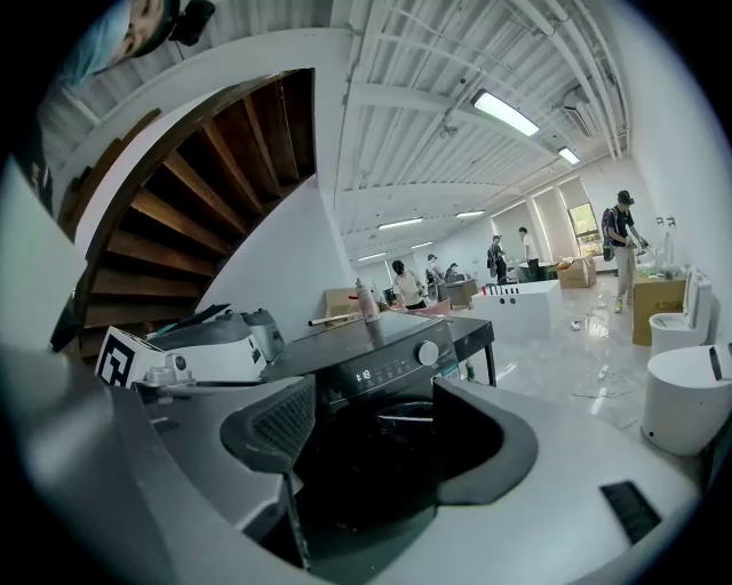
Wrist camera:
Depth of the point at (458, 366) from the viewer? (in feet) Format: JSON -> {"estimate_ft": 1.6}
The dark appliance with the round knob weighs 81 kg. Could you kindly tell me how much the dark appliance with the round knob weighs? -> It weighs 81 kg.
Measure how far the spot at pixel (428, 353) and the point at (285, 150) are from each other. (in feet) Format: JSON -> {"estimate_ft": 6.1}
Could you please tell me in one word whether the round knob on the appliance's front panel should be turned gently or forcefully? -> Gently
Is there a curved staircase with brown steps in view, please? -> Yes, there is.
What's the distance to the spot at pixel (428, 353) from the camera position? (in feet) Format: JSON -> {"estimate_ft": 1.4}
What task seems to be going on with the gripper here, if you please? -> The gripper seems to be positioned in front of a dark appliance with a control panel, perhaps to operate it.
